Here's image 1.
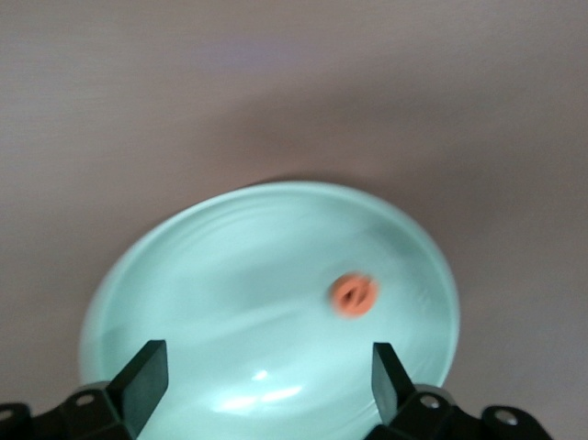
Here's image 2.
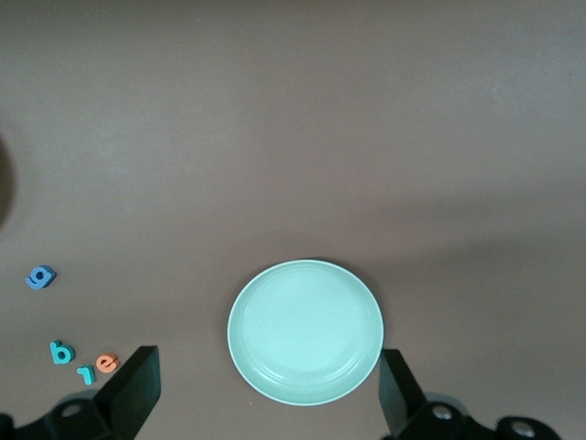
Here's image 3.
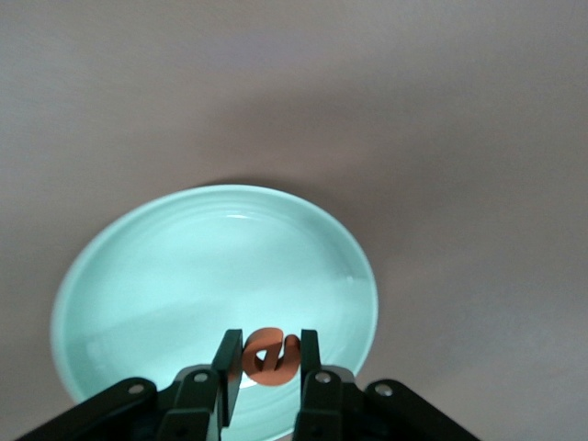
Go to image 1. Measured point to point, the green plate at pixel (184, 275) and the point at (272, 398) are 10.2 cm apart.
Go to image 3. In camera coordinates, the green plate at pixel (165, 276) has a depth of 22.6 cm.
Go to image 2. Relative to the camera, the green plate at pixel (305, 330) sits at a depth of 49.6 cm.
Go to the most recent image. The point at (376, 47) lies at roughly 21.3 cm from the camera.
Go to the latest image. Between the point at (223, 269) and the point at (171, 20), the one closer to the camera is the point at (171, 20).
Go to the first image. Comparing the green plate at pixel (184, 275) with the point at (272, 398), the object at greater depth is the point at (272, 398).
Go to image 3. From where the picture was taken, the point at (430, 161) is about 24.5 cm away.
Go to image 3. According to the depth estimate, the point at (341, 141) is 22.7 cm from the camera.
